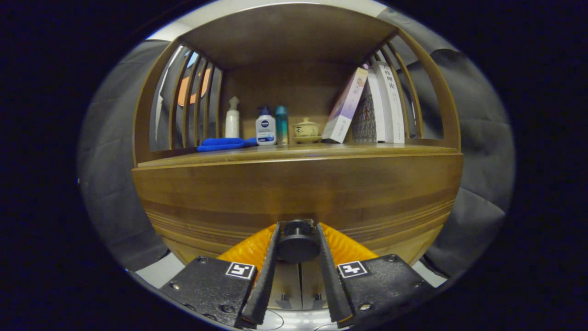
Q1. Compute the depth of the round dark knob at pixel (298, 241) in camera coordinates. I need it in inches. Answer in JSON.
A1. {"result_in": 4.0}

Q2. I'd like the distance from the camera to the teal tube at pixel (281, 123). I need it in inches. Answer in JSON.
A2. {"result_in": 16.9}

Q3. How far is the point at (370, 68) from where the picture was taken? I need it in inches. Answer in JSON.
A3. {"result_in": 10.9}

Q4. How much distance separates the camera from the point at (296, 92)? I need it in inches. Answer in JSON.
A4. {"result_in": 17.1}

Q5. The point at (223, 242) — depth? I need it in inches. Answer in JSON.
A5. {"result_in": 5.5}

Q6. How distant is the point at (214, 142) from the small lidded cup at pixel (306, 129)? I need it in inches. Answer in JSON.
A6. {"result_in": 9.6}

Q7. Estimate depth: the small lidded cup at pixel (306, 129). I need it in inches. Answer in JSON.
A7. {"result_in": 14.9}

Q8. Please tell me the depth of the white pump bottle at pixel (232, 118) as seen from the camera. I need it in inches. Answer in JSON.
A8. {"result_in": 16.0}

